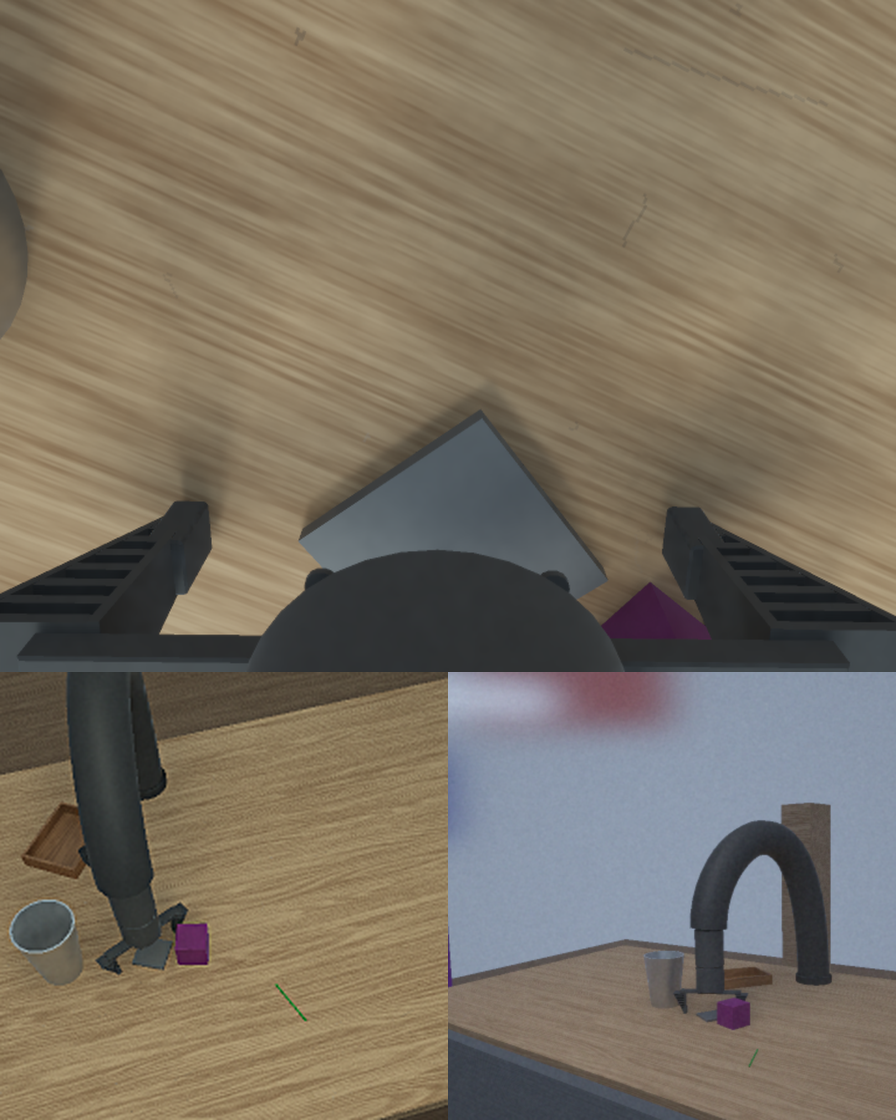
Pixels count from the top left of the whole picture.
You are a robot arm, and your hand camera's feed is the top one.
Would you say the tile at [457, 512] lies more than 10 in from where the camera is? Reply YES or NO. NO
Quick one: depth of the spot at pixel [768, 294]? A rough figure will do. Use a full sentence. Relative to the camera, the spot at pixel [768, 294] sits at a depth of 15 cm.
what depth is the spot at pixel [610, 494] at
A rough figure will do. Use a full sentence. The depth of the spot at pixel [610, 494] is 16 cm.
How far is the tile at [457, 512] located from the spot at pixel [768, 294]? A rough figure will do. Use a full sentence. The distance separating the tile at [457, 512] and the spot at pixel [768, 294] is roughly 8 cm.
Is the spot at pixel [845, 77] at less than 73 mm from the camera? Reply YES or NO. NO
